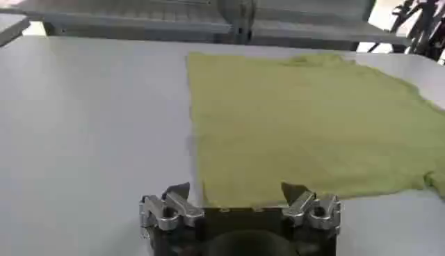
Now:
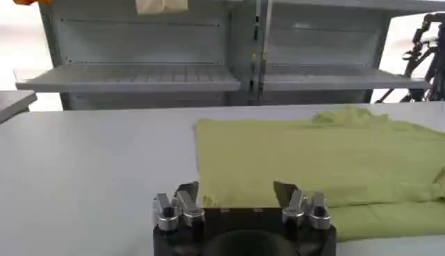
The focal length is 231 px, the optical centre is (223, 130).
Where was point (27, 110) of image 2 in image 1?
[22, 35]
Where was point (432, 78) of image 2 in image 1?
[415, 35]
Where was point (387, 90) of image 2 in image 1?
[373, 44]
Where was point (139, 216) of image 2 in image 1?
[144, 116]
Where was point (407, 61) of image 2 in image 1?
[396, 16]
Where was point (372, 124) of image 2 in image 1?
[340, 67]
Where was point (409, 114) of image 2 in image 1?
[376, 62]
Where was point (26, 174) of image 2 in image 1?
[47, 84]
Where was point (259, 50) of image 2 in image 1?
out of view
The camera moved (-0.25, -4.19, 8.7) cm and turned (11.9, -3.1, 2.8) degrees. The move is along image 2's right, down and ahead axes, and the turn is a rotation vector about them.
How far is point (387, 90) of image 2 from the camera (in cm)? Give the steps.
Match in image 1: (373, 44)
Lens distortion: small
With the camera's turn undone = (373, 44) rotated by (-11.9, 3.1, -2.8) degrees = (379, 86)
Parallax in x = 379 - 387 = -8 px, too small to triangulate
Depth ~ 160.2 cm
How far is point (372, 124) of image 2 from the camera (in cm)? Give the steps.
Match in image 1: (340, 67)
Lens distortion: small
With the camera's turn undone = (340, 67) rotated by (-11.9, 3.1, -2.8) degrees = (349, 110)
Parallax in x = 349 - 372 = -23 px
Pixels from centre = 349 - 223 = 126 px
Depth = (focal length * move right - pixels from centre * move ahead) / parallax = (231 * (-0.25) - 126 * 8.7) / (-23) = (-57.75 - 1096.2) / (-23) = -1153.95 / (-23) = 50.2 cm
